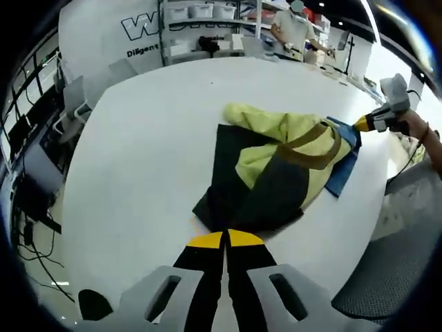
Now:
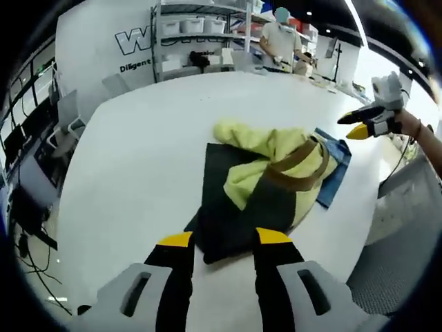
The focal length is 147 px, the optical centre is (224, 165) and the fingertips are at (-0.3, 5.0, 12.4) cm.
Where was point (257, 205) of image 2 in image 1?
[267, 185]
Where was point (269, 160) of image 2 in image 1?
[281, 143]
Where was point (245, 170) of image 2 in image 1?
[256, 152]
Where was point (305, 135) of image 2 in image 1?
[316, 121]
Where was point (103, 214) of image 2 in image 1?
[110, 200]
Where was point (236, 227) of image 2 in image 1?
[245, 206]
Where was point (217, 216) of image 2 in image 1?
[226, 195]
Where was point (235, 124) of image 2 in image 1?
[247, 107]
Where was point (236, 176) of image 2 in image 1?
[247, 157]
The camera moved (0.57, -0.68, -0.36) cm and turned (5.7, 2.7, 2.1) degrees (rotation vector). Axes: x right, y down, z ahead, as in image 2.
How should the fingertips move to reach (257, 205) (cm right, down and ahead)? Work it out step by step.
In image 1: (267, 185)
Lens distortion: small
Without the rotation = (267, 185) rotated by (-5.7, -2.7, -2.1) degrees = (261, 198)
Disparity in y = 198 - 205 = -7 px, too small to triangulate
Depth by eye: about 16.1 cm
Right of the camera: about 3.9 cm
Down from the camera: about 4.5 cm
Offset = (right, down, depth) - fingertips = (3.9, 4.5, 16.1) - (-0.3, 5.0, 12.4) = (4.2, -0.5, 3.7) cm
Would closing now pinch that exact spot? no
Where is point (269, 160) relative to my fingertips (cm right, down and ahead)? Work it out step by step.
In image 1: (281, 143)
Lens distortion: small
Without the rotation = (281, 143) rotated by (-5.7, -2.7, -2.1) degrees = (272, 156)
Disparity in y = 156 - 160 = -4 px, too small to triangulate
Depth by eye: about 23.2 cm
Right of the camera: about 7.5 cm
Down from the camera: about -0.8 cm
Offset = (right, down, depth) - fingertips = (7.5, -0.8, 23.2) - (-0.3, 5.0, 12.4) = (7.8, -5.8, 10.8) cm
Would closing now pinch that exact spot? no
